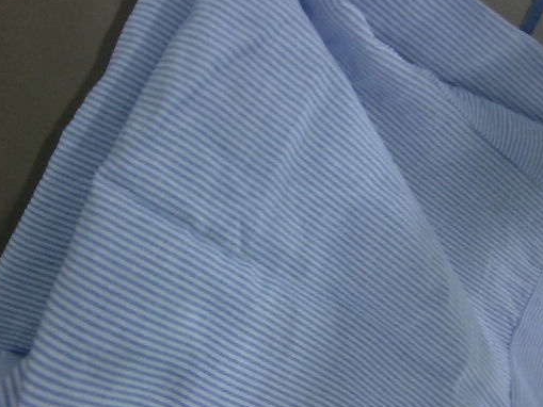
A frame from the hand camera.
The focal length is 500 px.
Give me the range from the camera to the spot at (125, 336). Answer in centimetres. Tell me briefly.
About 18.2 cm from the camera.

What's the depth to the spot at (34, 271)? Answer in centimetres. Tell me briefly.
Around 19.1 cm.

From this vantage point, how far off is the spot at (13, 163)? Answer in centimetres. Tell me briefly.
That's 18.8 cm.

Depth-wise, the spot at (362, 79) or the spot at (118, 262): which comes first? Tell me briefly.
The nearer one is the spot at (118, 262).

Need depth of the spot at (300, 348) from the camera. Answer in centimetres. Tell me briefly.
Depth: 22.0 cm.

